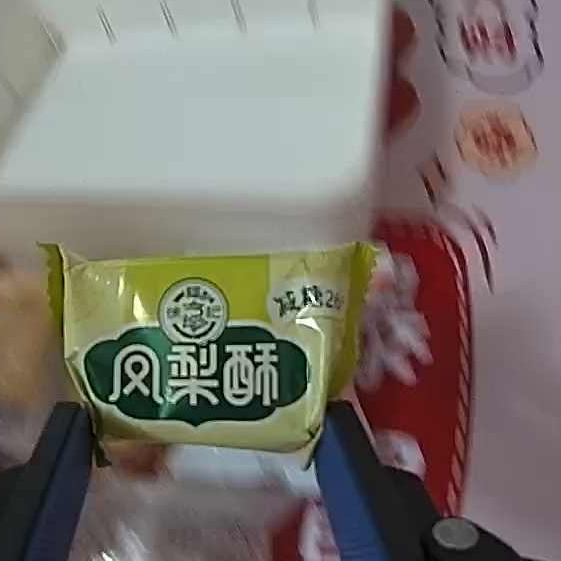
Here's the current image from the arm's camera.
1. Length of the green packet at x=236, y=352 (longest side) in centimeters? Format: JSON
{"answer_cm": 5.8}
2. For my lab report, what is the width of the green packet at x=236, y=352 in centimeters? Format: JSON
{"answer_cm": 3.7}
